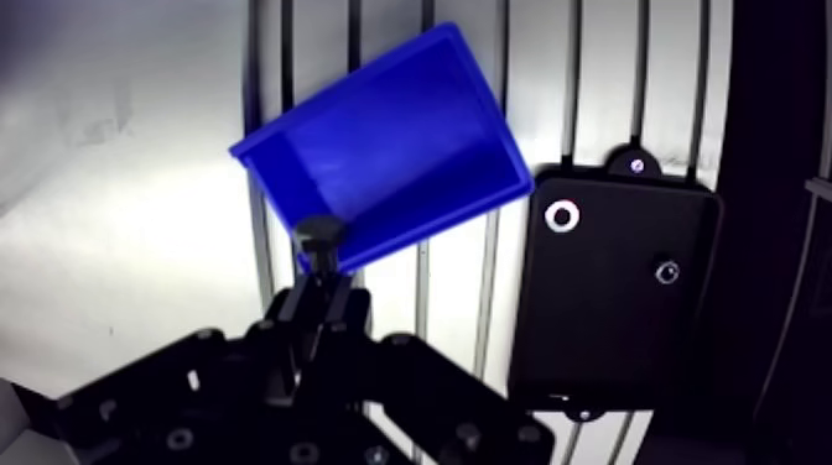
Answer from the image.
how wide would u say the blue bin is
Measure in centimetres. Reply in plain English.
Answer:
Around 10.1 cm across.
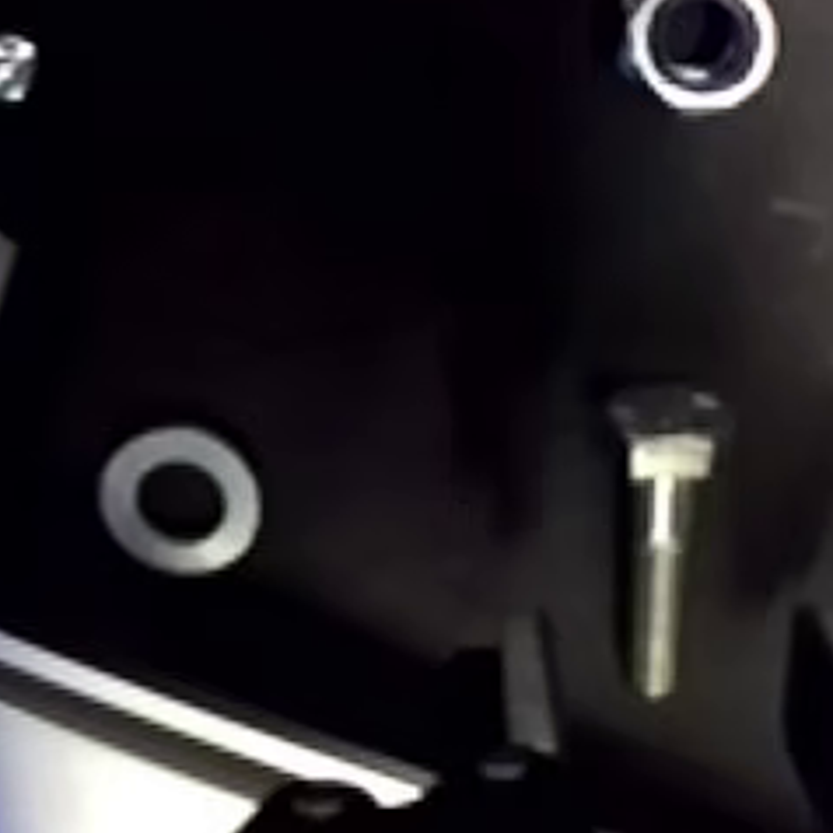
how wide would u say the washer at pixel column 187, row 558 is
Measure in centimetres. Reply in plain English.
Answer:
Around 2.3 cm across.
